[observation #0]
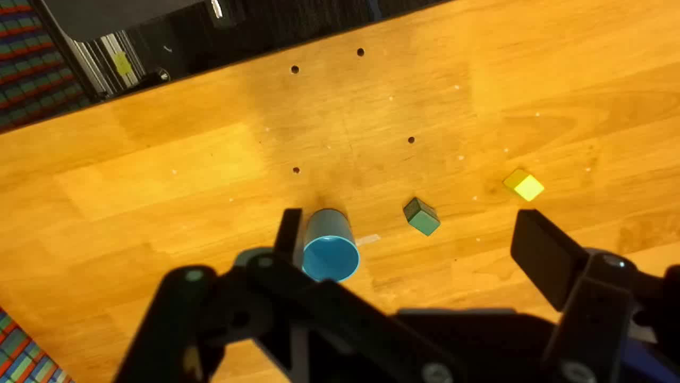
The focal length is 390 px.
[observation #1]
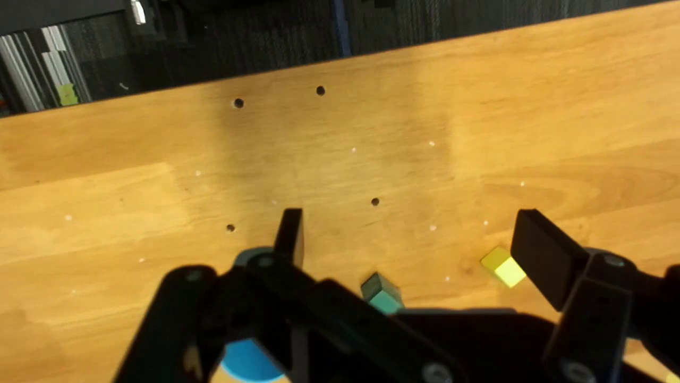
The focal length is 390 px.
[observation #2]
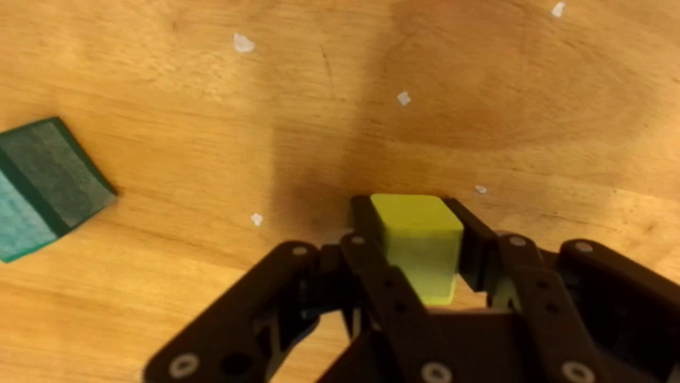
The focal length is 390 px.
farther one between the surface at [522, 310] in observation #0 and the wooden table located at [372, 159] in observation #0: the surface at [522, 310] in observation #0
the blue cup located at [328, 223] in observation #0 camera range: 53.2 cm
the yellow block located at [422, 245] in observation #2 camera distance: 13.8 cm
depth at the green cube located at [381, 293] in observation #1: 43.4 cm
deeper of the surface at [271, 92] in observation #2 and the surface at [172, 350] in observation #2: the surface at [271, 92] in observation #2
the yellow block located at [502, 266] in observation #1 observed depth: 45.0 cm
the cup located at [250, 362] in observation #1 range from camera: 41.5 cm
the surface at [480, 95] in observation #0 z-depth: 49.8 cm
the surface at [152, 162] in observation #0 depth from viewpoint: 52.4 cm
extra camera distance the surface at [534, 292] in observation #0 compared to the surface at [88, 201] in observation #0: 11.5 cm
